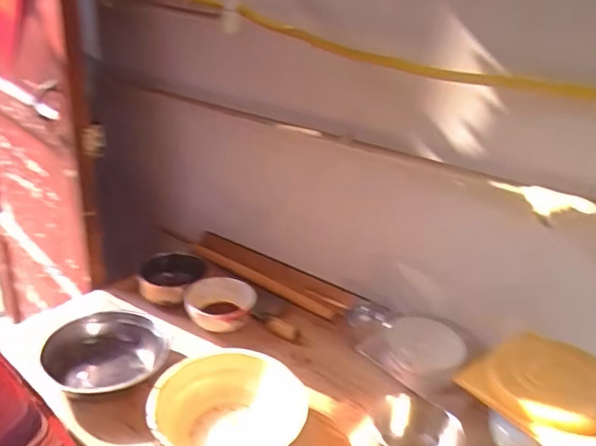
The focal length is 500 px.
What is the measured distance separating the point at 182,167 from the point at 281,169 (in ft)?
1.270

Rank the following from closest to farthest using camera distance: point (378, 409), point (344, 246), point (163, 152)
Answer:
point (378, 409) → point (344, 246) → point (163, 152)

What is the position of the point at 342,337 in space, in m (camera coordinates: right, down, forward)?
(0.095, 0.244, 1.062)

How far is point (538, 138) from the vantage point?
79.7 cm

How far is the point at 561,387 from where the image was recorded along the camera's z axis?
29.85 inches

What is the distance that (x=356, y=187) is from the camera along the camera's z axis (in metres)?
1.107

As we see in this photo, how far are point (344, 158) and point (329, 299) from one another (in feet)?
1.185

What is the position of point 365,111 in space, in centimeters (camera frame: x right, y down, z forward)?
(14.3, -23.7, 106.6)

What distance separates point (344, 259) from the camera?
122.1 cm

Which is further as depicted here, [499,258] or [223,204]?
[223,204]

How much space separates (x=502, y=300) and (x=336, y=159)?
44.0 cm

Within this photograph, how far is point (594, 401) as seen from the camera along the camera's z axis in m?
0.740

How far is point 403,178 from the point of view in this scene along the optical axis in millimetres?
991

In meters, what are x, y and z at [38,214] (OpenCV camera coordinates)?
(-0.783, -0.026, 1.510)

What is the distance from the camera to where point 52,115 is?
121.9cm

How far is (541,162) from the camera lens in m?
0.811

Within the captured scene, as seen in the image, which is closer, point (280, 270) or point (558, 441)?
point (558, 441)

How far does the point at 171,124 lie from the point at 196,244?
359 millimetres

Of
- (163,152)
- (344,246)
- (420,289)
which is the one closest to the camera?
(420,289)

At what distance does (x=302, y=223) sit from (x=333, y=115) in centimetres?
28.5

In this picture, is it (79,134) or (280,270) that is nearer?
(79,134)

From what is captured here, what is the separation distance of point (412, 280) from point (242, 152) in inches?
21.54

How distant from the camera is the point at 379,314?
43.00 inches
